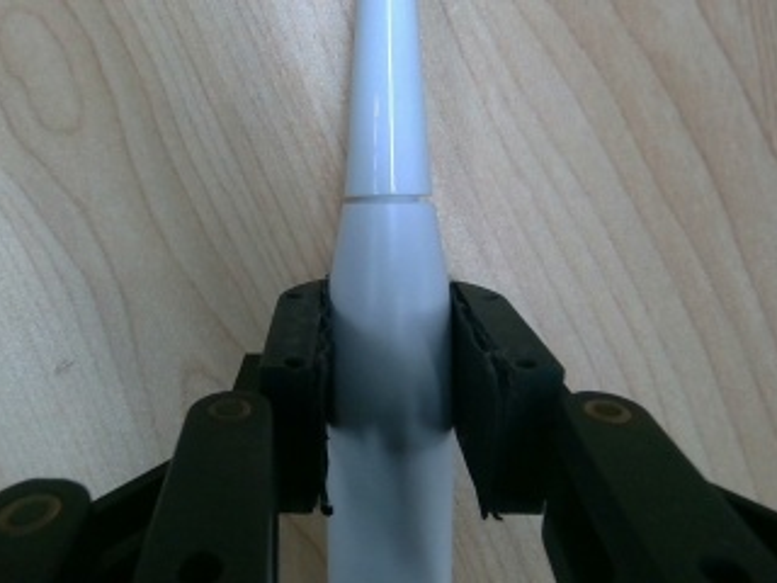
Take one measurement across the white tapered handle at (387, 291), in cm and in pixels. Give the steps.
Physical size: about 1.9 cm
Endpoints: (331, 291), (447, 291)
Size in pixels = 447 - 331 = 116 px
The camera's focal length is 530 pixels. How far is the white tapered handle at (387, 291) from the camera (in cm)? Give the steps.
Distance = focal length * physical size / size in pixels = 530 * 1.9 / 116 = 8.7 cm
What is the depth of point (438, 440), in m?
0.087
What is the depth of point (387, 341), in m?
0.083
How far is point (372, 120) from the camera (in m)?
0.081
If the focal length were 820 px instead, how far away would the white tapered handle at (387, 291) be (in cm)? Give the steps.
Distance = focal length * physical size / size in pixels = 820 * 1.9 / 116 = 13.4 cm
